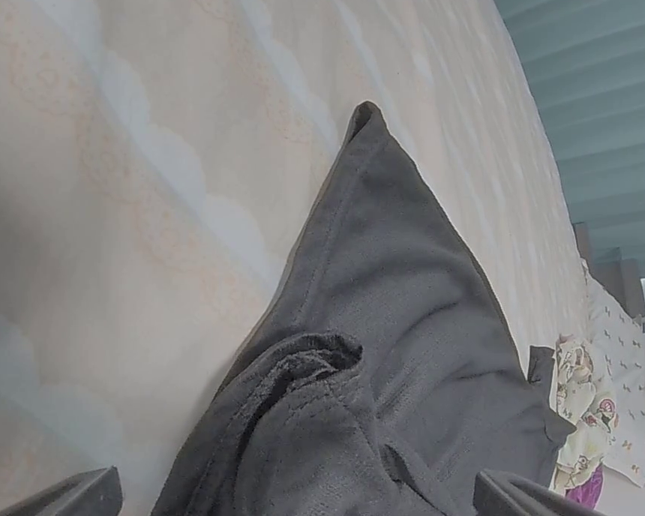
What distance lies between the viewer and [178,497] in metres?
0.092

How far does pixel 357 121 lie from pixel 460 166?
0.162 metres

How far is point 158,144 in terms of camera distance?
0.362 feet

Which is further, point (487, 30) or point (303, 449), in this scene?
point (487, 30)

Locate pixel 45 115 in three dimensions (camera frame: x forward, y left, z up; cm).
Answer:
(8.4, 7.1, 3.9)

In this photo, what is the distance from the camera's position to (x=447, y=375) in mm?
228

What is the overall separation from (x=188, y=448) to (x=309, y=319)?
62 mm

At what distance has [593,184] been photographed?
148.0cm

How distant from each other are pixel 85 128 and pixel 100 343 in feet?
0.191

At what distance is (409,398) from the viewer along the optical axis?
18.8 centimetres

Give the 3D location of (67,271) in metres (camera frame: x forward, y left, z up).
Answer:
(0.085, 0.063, -0.002)

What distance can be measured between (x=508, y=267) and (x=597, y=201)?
152.8 centimetres

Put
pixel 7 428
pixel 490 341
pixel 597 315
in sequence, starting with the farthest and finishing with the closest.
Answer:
pixel 597 315 > pixel 490 341 > pixel 7 428

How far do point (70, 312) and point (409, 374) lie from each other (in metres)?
0.158

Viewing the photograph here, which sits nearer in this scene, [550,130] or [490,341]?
[490,341]

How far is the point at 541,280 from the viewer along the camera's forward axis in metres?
0.583

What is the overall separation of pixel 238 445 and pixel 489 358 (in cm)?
24.2

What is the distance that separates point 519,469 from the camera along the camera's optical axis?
36.8cm

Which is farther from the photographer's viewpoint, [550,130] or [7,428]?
[550,130]

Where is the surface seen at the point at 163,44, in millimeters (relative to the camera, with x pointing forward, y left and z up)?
(115, 51, 72)

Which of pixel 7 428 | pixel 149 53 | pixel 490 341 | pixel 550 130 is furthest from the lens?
pixel 550 130

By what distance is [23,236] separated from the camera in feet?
0.255

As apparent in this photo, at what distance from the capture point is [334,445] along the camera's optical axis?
13.1cm
